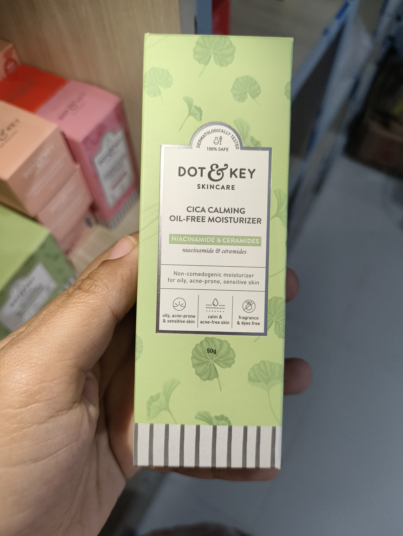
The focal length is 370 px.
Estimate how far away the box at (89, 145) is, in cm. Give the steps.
Edge pixels: (66, 84), (134, 200)
True span: about 11.2 cm
Span in pixels = sqrt((134 - 66)^2 + (200 - 84)^2) = 134 px
Distance = focal length * true span / span in pixels = 370 * 11.2 / 134 = 30.9 cm
